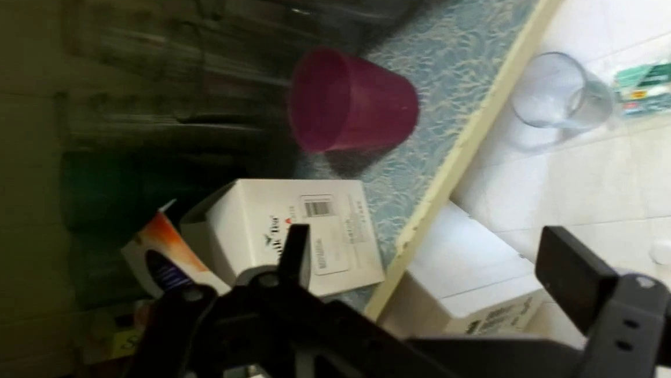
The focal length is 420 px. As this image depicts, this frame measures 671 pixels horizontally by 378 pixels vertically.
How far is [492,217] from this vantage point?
0.685m

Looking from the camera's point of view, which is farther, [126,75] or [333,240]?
[126,75]

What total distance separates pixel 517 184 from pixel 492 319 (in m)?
0.233

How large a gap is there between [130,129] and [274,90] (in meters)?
0.158

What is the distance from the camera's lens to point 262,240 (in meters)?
0.313

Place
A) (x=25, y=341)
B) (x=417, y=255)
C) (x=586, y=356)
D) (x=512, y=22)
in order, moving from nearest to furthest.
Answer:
(x=586, y=356) < (x=512, y=22) < (x=417, y=255) < (x=25, y=341)

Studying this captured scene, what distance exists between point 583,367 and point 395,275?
1.024ft

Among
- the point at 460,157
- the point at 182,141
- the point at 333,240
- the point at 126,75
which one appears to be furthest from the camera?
the point at 182,141

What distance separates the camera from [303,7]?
0.335m

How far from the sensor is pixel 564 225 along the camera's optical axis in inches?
23.67

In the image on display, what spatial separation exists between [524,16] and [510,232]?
0.454 metres

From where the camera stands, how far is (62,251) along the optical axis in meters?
0.535

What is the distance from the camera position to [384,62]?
37.0 centimetres

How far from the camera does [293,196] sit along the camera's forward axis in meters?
0.343

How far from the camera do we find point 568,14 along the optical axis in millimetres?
600

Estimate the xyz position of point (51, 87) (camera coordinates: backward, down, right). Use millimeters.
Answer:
(-427, -101, -281)

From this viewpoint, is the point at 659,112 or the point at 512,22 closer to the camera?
the point at 512,22

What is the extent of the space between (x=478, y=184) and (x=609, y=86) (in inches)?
9.11

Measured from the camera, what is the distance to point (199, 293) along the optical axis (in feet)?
0.353

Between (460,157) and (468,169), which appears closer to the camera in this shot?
(460,157)

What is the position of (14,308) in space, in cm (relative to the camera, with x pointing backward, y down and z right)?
(-55.2, 15.3, -41.4)

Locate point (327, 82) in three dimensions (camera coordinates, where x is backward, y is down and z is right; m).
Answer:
(-0.297, -0.075, -0.006)

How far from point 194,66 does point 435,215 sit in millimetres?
262
